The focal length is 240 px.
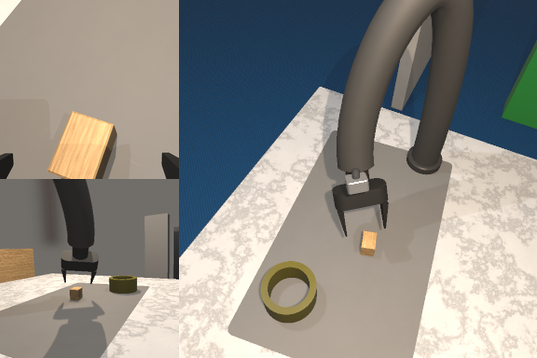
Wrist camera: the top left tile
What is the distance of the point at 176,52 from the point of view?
19.9cm

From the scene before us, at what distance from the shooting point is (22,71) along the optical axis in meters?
0.22

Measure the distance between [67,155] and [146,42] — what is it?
0.386 ft

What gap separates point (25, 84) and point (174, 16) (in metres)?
0.14

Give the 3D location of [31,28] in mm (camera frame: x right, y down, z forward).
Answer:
(-55, -58, 234)

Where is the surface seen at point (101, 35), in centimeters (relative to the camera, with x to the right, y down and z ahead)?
(1.1, -4.8, 21.7)

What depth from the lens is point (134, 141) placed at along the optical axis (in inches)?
6.99

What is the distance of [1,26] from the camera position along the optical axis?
241 millimetres

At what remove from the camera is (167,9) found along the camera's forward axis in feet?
0.71

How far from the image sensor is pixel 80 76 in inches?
8.09

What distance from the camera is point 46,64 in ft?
0.71

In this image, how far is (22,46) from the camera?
22.7 centimetres

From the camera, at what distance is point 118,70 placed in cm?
20.2

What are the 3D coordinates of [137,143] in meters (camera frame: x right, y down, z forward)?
(0.035, 0.039, 0.177)
